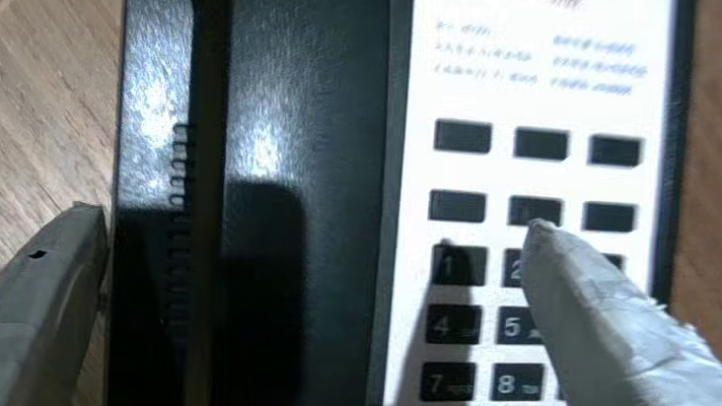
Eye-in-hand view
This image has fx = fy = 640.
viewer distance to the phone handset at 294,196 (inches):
4.7
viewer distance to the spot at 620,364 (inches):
4.4
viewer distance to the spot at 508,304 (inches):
6.9
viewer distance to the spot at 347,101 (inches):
4.9
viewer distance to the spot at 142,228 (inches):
5.9
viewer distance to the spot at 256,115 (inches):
4.6
